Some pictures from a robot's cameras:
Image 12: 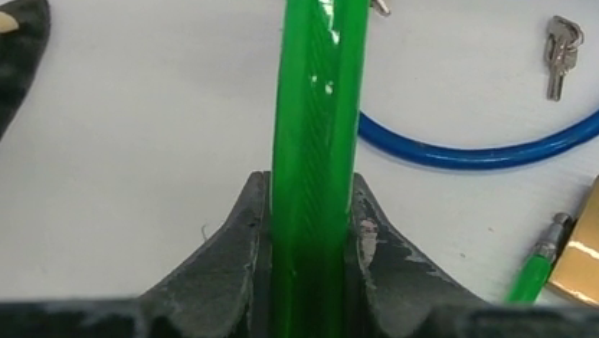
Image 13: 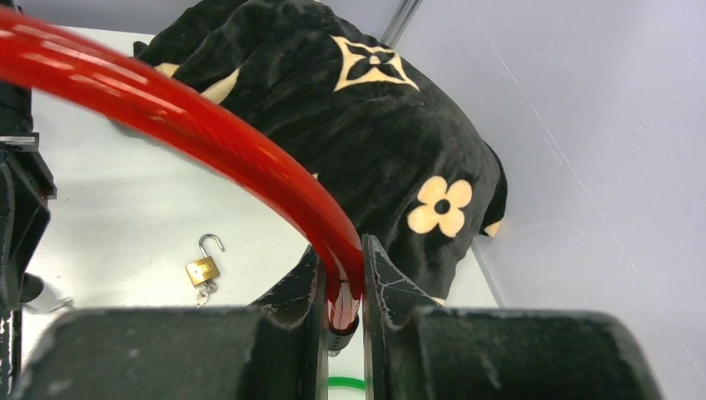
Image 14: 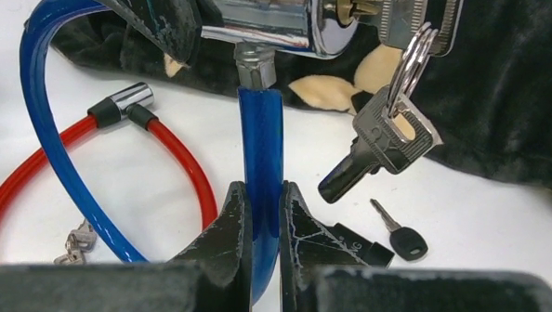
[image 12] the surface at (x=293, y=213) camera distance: 10.3 cm.
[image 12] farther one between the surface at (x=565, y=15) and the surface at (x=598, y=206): The surface at (x=565, y=15).
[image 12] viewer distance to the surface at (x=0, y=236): 35.7 cm.
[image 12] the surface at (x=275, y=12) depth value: 40.3 cm.
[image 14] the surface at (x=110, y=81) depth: 42.1 cm.
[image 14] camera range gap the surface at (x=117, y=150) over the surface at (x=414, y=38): 27.0 cm.
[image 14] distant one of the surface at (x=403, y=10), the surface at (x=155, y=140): The surface at (x=155, y=140).
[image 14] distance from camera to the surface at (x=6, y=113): 37.0 cm.
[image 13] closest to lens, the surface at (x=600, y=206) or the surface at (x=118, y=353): The surface at (x=118, y=353).
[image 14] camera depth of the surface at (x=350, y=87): 40.9 cm.
